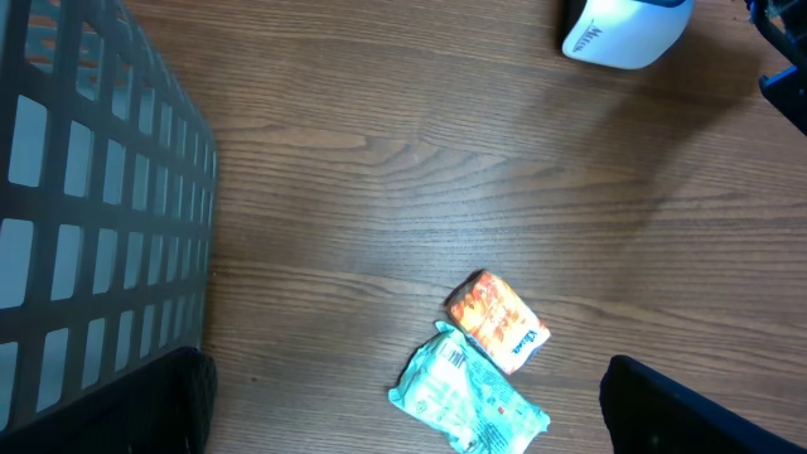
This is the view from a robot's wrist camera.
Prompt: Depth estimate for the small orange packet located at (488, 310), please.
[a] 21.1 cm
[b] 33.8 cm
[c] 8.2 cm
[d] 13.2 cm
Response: [b] 33.8 cm

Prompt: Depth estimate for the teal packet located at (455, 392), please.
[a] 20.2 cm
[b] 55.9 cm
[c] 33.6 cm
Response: [c] 33.6 cm

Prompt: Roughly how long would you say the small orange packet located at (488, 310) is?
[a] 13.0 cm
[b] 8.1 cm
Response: [b] 8.1 cm

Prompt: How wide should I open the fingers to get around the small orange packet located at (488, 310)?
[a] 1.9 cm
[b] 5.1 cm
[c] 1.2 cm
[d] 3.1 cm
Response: [b] 5.1 cm

